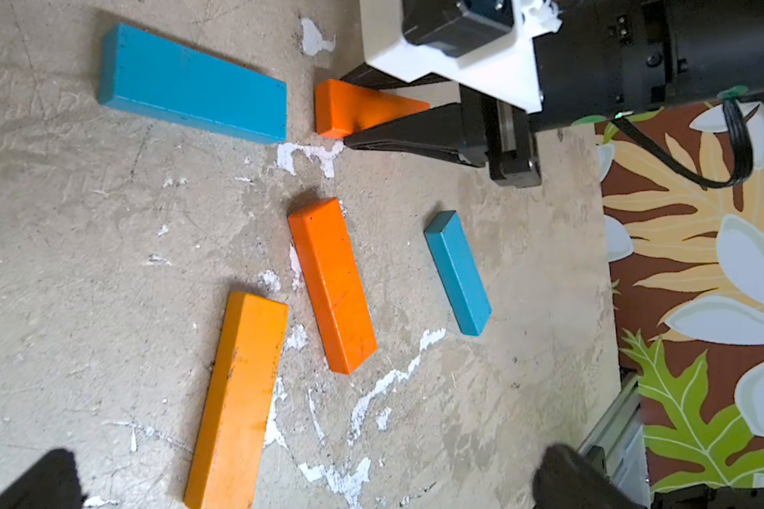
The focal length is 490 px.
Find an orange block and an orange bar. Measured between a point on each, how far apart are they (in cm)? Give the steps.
Orange block: pixel (220, 489), depth ≈ 21.0 cm
Orange bar: pixel (352, 109), depth ≈ 28.6 cm
Offset in the image plane ≈ 17.6 cm
Depth offset = 28.6 − 21.0 = 7.6 cm
Distance = √(offset in the image plane² + depth offset²) = √(17.6² + 7.6²) = 19.2 cm
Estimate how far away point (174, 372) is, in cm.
21.5
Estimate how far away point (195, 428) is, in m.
0.22
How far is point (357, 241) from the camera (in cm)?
30.9
